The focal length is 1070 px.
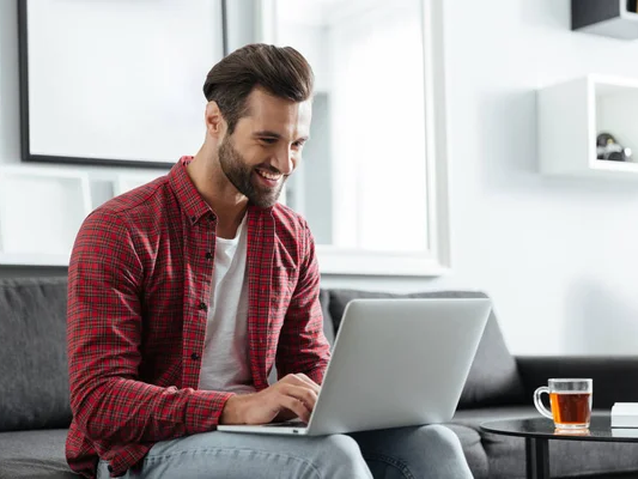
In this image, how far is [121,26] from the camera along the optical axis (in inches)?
114

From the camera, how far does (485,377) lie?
120 inches

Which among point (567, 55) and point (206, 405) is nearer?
point (206, 405)

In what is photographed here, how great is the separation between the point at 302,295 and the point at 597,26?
2.21 meters

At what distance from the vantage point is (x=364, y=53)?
332cm

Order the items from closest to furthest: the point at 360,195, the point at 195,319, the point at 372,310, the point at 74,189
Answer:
the point at 372,310 < the point at 195,319 < the point at 74,189 < the point at 360,195

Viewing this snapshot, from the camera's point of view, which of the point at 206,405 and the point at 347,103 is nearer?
the point at 206,405

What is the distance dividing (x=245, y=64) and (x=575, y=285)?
225cm

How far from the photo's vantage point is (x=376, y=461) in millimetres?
1659

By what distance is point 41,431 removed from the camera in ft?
7.65

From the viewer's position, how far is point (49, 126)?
277 centimetres

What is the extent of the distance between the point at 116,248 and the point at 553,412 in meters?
0.80

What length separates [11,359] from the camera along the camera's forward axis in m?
2.38

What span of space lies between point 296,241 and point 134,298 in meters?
0.39

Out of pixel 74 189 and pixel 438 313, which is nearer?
pixel 438 313

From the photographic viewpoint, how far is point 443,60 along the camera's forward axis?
345cm

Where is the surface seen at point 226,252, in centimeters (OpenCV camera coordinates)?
(-16, 2, 184)

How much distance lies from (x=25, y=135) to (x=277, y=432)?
1508 millimetres

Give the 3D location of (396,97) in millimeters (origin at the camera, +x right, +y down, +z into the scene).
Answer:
(247, -450, 3388)

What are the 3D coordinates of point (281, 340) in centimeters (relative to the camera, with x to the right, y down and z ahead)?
(-7, 19, 196)

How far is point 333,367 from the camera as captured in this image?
1.41 meters

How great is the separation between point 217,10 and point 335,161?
0.57m

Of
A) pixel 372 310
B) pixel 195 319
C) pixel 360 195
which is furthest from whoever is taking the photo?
pixel 360 195
